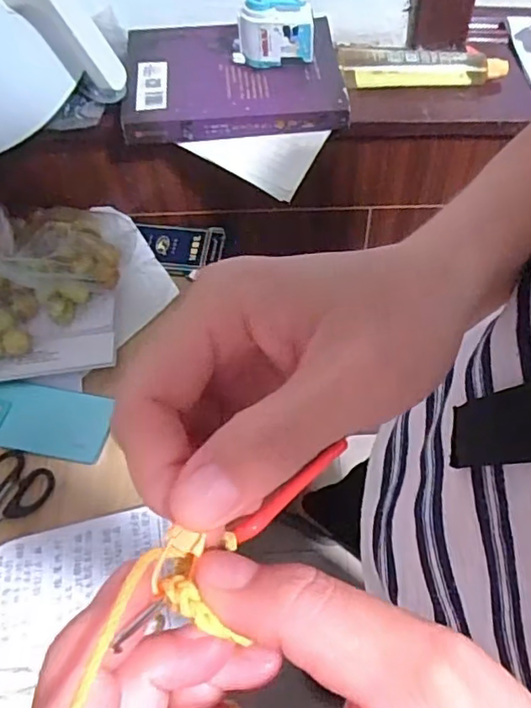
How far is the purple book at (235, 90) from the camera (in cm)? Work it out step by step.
Opposite edges: (120, 111), (348, 95)
Real span ≈ 26.0 cm
Span in the image = √((348 - 120)² + (111 - 95)²) = 229 px
Focal length ≈ 570 px
Depth = focal length × real span / span in the image = 570 × 26.0 / 229 = 64.7 cm
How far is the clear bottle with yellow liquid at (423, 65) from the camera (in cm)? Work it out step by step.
Opposite edges: (339, 67), (509, 67)
Real span ≈ 20.0 cm
Span in the image = 509 - 339 = 170 px
Depth = focal length × real span / span in the image = 570 × 20.0 / 170 = 67.1 cm
